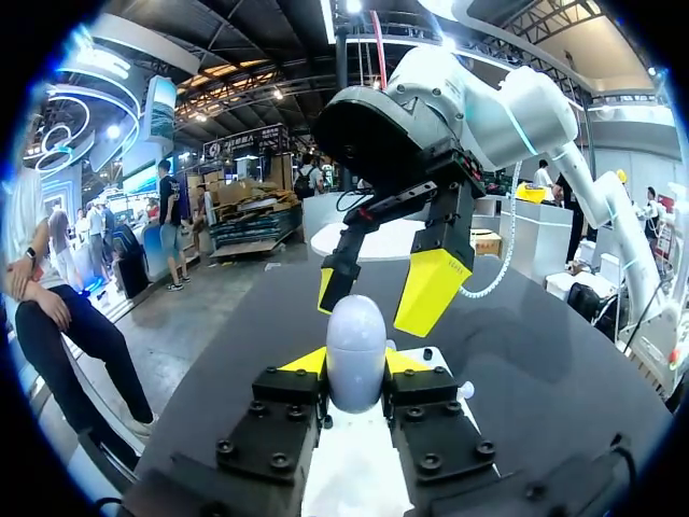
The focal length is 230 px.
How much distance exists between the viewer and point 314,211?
1.343 meters

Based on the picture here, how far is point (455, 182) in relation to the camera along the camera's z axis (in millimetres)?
111

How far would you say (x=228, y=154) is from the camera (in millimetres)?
4435

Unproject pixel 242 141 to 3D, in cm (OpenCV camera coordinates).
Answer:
(-270.1, -293.9, 440.7)

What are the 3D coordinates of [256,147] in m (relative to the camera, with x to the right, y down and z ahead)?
(-2.309, -2.745, 4.474)

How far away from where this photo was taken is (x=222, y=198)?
276.3 cm

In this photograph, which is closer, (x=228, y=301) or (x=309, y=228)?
(x=309, y=228)

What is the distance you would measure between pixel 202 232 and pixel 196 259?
424mm

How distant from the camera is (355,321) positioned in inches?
3.34

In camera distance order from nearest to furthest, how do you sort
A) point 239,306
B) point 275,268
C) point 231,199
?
point 239,306, point 275,268, point 231,199

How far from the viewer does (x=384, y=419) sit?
174 millimetres

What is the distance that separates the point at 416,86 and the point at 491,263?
0.533 meters

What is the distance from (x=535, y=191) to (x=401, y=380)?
2.199 meters

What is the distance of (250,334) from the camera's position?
12.50 inches

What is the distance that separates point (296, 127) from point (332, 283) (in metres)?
5.877

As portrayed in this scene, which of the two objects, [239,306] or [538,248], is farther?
[538,248]

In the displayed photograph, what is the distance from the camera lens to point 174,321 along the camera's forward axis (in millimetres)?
1420

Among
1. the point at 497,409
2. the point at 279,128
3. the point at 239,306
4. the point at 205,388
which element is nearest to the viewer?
the point at 497,409

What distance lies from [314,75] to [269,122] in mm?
1800

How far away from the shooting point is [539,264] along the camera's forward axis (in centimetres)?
159.3

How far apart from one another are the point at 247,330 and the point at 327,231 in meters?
0.854

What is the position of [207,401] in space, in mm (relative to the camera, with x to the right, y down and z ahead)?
(-169, 158, 183)

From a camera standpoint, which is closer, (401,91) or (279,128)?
(401,91)
